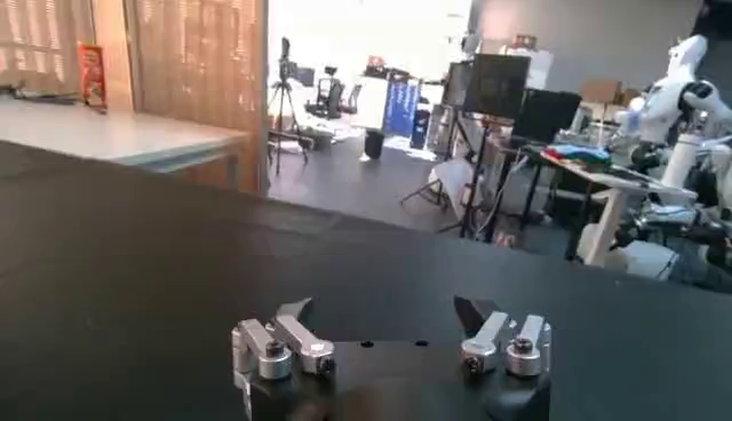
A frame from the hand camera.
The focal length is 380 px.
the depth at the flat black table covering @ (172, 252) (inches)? approx. 17.3 inches
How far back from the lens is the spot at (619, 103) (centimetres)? approx. 607.7 centimetres
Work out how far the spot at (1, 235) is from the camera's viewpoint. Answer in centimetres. approx. 42.2 centimetres
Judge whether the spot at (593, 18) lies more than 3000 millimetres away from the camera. yep
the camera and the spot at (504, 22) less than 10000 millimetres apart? yep
